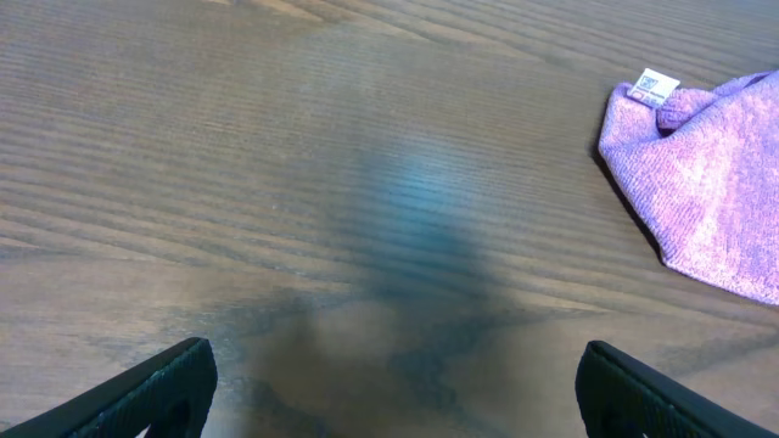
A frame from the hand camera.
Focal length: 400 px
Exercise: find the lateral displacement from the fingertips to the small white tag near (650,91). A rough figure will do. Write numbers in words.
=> Right eighteen centimetres
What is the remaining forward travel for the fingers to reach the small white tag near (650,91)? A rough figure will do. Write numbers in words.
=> Twenty-one centimetres
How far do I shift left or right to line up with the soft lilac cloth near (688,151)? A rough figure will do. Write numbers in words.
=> Right eighteen centimetres
